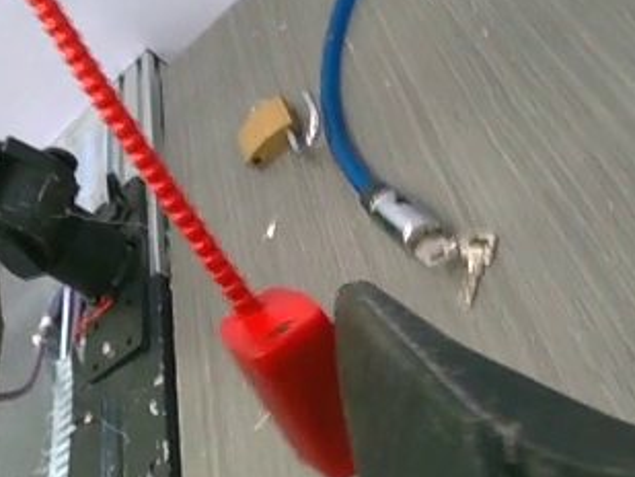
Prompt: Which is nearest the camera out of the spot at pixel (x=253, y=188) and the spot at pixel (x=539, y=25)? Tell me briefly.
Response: The spot at pixel (x=539, y=25) is nearer the lens.

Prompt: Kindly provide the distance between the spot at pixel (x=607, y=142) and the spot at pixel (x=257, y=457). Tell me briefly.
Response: Around 0.249 m.

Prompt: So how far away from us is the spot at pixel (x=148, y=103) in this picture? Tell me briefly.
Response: Estimated at 0.800 m.

